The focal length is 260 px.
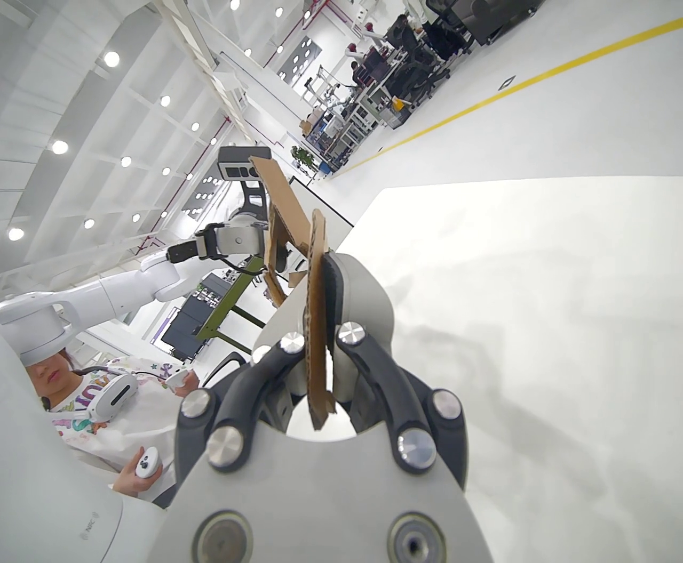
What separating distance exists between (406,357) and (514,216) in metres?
0.216

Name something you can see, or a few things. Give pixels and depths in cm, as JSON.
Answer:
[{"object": "cardboard", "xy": [317, 299], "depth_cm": 10.7}]

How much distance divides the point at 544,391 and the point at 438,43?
4.121 metres

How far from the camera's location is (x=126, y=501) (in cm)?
37.3

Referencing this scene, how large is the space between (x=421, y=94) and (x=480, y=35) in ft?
2.531

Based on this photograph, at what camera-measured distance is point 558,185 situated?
10.61 inches

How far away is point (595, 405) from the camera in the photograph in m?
0.148

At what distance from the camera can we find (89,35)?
263.7 cm

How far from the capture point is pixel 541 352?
0.639ft

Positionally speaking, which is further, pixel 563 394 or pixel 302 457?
pixel 563 394

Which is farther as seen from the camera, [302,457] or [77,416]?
[77,416]

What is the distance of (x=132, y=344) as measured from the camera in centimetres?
438.2

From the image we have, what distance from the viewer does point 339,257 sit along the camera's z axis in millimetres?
112

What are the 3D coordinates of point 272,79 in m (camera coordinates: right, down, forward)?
(-1.049, -3.068, 4.019)

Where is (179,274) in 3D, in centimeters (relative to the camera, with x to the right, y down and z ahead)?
(-31.3, 1.3, 49.6)

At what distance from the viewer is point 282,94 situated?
4109mm

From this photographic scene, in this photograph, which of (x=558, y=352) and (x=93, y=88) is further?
(x=93, y=88)

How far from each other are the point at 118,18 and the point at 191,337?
4.397 metres
